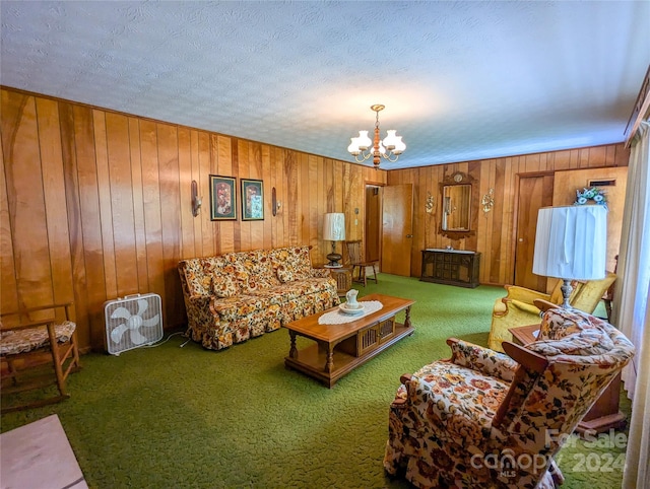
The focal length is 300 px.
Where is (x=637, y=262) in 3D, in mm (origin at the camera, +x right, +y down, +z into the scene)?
(2620, 149, 2527)

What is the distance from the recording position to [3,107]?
8.45ft

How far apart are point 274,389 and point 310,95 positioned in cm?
257

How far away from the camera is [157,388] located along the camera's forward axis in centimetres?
247

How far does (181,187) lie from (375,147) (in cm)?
241

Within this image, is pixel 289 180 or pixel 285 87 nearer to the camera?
pixel 285 87

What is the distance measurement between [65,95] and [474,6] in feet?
11.1

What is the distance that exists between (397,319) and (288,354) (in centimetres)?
163

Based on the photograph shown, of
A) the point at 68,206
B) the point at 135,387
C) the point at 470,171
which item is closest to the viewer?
the point at 135,387

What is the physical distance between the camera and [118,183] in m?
3.23

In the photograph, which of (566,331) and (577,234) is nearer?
(566,331)

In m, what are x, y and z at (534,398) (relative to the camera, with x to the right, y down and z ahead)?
(0.77, 0.56, 1.10)

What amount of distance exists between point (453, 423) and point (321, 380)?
1341mm

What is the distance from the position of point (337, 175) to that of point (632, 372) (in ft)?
15.8

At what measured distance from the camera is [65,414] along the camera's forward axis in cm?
214

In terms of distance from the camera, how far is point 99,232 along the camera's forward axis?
123 inches

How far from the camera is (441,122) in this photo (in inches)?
138

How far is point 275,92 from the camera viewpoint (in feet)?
8.85

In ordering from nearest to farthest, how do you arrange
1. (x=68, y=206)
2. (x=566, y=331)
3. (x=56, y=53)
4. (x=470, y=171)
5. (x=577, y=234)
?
(x=566, y=331) → (x=577, y=234) → (x=56, y=53) → (x=68, y=206) → (x=470, y=171)

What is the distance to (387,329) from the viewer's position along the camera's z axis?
3.21 m

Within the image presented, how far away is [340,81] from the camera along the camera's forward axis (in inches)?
96.9

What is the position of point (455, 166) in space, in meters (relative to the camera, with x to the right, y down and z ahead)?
(2.68, -1.59, 6.18)

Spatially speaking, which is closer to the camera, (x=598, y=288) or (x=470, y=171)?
(x=598, y=288)
